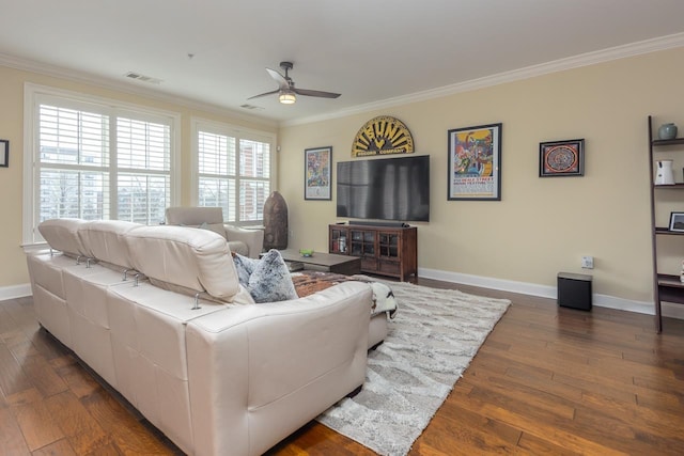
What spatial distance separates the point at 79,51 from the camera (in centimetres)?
360

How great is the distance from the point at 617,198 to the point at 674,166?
1.65ft

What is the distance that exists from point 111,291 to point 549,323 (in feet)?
11.0

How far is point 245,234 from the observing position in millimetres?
4914

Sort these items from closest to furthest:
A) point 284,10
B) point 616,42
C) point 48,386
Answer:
point 48,386 → point 284,10 → point 616,42

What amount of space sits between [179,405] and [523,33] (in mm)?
3748

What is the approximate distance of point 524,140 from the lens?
407 cm

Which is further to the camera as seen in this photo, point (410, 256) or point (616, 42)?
point (410, 256)

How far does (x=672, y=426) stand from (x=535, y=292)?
243 cm

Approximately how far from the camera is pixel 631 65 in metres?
3.44

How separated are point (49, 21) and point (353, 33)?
8.47 ft

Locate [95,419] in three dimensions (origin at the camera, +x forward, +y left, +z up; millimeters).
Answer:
(1731, 1208, -938)

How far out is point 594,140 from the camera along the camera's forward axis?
11.9 ft

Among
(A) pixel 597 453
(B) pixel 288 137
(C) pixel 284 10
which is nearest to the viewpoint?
(A) pixel 597 453

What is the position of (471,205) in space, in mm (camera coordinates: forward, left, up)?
(4496, -1654, 286)

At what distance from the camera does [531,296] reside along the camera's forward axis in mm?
3996

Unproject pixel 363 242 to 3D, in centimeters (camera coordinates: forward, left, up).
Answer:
(504, -31, -21)

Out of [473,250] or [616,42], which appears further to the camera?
[473,250]

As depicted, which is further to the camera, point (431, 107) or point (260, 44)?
point (431, 107)

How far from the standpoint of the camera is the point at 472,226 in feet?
14.8

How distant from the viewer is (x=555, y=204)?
3.90 metres

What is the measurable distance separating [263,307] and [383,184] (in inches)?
155

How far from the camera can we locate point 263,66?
3.91 m
